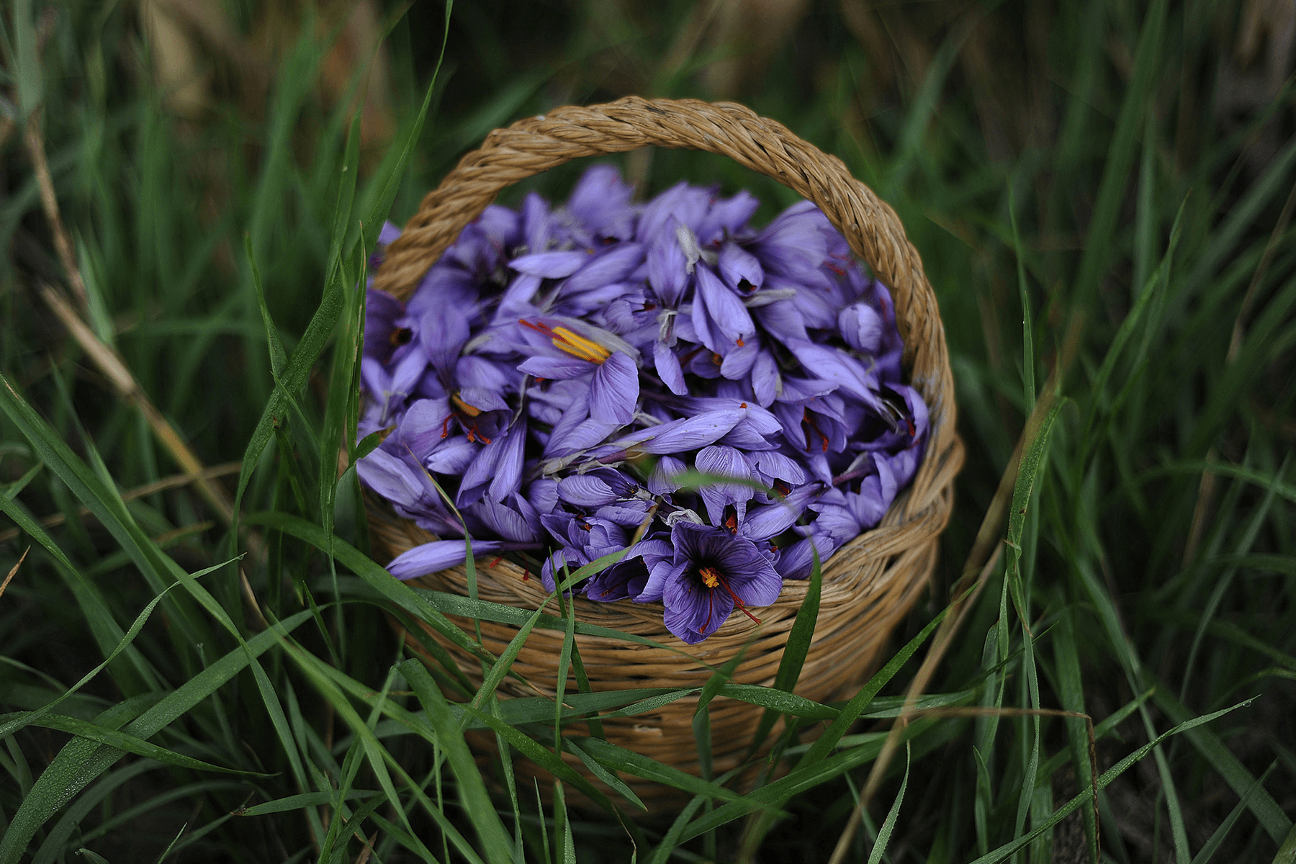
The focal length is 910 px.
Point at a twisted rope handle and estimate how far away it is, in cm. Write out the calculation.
Pixel: (741, 147)
Edges: (482, 142), (939, 314)
Apparent span = √((939 − 482)² + (314 − 142)²) = 488 px
True span ≈ 16.8 cm
Depth = focal length × true span / apparent span = 910 × 16.8 / 488 = 31.3 cm
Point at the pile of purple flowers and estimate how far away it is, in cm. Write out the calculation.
Pixel: (641, 399)
Edges: (366, 387), (926, 407)
Apparent span = √((926 − 366)² + (407 − 387)²) = 560 px
True span ≈ 19.8 cm
Depth = focal length × true span / apparent span = 910 × 19.8 / 560 = 32.2 cm
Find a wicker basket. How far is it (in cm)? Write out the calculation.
Pixel: (852, 569)
Edges: (649, 103), (738, 760)
Apparent span = √((738 − 649)² + (760 − 103)²) = 663 px
True span ≈ 22.8 cm
Depth = focal length × true span / apparent span = 910 × 22.8 / 663 = 31.3 cm
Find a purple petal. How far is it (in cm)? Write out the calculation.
Pixel: (691, 432)
Edges: (641, 448), (745, 413)
Apparent span = √((745 − 641)² + (448 − 413)²) = 110 px
True span ≈ 3.6 cm
Depth = focal length × true span / apparent span = 910 × 3.6 / 110 = 29.8 cm
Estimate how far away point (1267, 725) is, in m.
0.379
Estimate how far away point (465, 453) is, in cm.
31.3
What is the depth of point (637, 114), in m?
0.304
